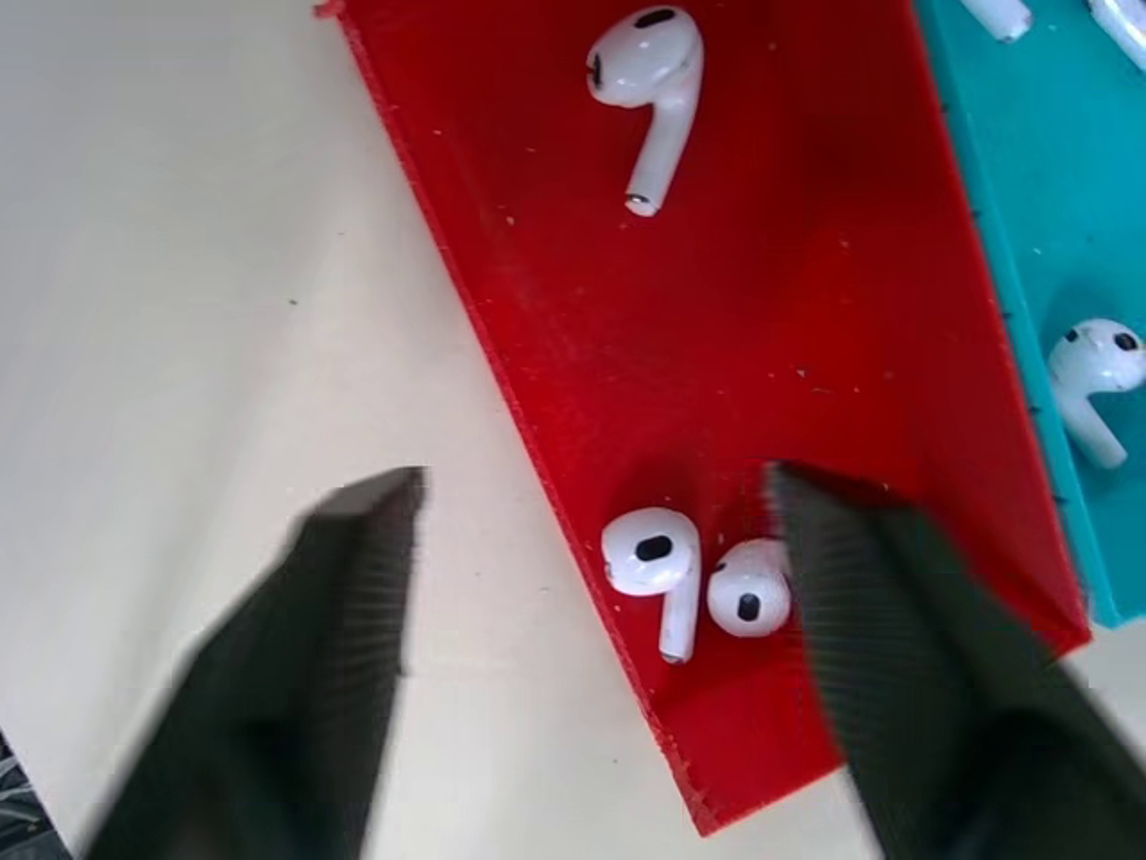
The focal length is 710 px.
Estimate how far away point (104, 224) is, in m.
0.127
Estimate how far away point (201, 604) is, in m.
0.138
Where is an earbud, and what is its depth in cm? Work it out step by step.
Position in the image: (650, 545)
Edges: (611, 585), (699, 585)
Size in the image = 699 - 611 = 88 px
Real size ≈ 1.7 cm
Depth = focal length · real size / size in the image = 710 · 1.7 / 88 = 13.7 cm
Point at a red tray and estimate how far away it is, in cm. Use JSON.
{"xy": [598, 305], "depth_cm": 13.1}
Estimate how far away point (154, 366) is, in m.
0.131
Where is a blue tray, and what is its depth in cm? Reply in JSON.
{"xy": [1044, 108], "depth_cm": 13.6}
